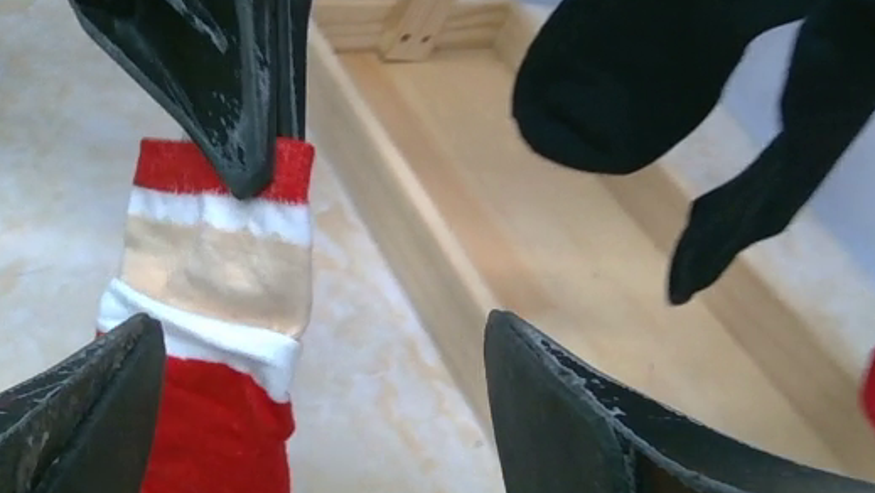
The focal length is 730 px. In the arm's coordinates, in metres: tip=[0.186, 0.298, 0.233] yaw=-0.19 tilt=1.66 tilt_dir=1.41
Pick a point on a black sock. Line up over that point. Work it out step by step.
Black sock: pixel (872, 37)
Where the gripper would land: (279, 428)
Offset right in the image: about 0.132 m
Offset up in the image: about 0.080 m
Image right, in the arm's axes = (cos(yaw), sin(yaw)) = (cos(-0.19), sin(-0.19)) = (0.982, -0.189)
Image up, in the arm's axes = (-sin(yaw), cos(yaw)) = (0.189, 0.982)
Move = offset right * image right + offset up * image up = 0.132 * (0.982, -0.189) + 0.080 * (0.189, 0.982) = (0.145, 0.054) m
Goal = tip + move = (0.186, 0.298) + (0.145, 0.054) = (0.331, 0.352) m
Distance to move = sqrt(0.145^2 + 0.054^2) = 0.155 m
Lined up to begin with (within 0.02 m)? 0.155 >= 0.02, so no
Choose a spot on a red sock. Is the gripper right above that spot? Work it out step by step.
Red sock: pixel (216, 279)
Where the gripper would land: (279, 428)
Offset right in the image: about -0.022 m
Offset up in the image: about 0.028 m
Image right, in the arm's axes = (cos(yaw), sin(yaw)) = (cos(-0.19), sin(-0.19)) = (0.982, -0.189)
Image up, in the arm's axes = (-sin(yaw), cos(yaw)) = (0.189, 0.982)
Move = offset right * image right + offset up * image up = -0.022 * (0.982, -0.189) + 0.028 * (0.189, 0.982) = (-0.016, 0.032) m
Goal = tip + move = (0.186, 0.298) + (-0.016, 0.032) = (0.170, 0.330) m
Distance to move = sqrt((-0.016)^2 + 0.032^2) = 0.036 m
Lined up (within 0.02 m)? 0.036 >= 0.02, so no
